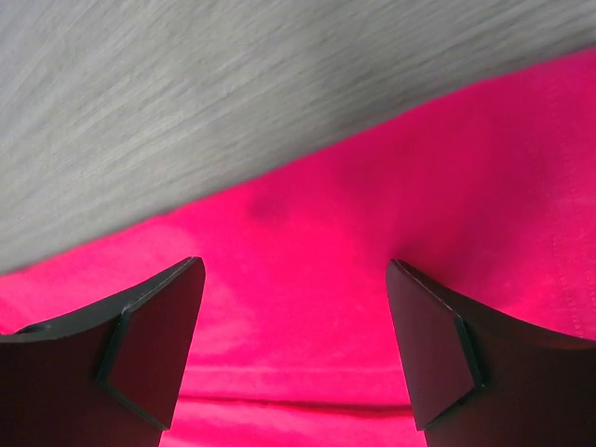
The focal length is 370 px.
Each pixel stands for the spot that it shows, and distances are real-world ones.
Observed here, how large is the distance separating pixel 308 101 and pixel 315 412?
0.569 ft

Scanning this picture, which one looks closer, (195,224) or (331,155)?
(331,155)

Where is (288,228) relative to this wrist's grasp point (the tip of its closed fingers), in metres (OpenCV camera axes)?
(-0.002, -0.015, 0.019)

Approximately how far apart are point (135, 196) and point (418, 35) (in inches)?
6.68

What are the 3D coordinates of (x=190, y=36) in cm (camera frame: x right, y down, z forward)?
(-4.6, -7.8, 15.2)

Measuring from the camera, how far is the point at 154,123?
18.1cm

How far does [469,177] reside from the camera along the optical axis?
0.12 meters

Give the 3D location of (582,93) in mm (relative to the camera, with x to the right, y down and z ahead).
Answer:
(79, -36, 101)

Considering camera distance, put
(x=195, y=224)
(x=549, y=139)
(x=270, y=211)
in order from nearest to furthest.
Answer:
(x=549, y=139)
(x=270, y=211)
(x=195, y=224)

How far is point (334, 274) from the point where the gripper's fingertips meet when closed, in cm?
2.6

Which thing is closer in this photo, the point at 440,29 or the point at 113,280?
the point at 440,29

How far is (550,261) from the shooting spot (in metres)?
0.12

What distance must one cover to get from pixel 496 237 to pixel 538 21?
6.7 centimetres

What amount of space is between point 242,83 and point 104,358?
114 millimetres

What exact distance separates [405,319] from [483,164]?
0.192 ft

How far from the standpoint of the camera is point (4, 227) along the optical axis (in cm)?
30.7

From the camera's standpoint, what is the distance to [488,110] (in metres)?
0.11

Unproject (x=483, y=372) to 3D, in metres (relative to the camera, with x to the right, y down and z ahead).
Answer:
(0.037, 0.030, 0.072)

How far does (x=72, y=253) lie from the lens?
10.58 inches

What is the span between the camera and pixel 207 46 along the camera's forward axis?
5.90 inches

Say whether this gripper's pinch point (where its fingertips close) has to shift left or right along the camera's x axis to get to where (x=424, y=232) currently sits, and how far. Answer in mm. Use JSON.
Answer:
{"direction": "right", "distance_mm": 51}

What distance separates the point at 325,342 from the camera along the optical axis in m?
0.19

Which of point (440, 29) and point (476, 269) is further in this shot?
point (476, 269)

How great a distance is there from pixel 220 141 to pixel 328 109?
56 mm

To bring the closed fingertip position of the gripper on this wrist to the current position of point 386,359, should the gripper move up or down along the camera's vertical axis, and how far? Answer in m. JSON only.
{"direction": "down", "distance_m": 0.048}

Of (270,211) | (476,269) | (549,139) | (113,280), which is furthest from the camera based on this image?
(113,280)

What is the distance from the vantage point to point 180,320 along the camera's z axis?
0.402 feet
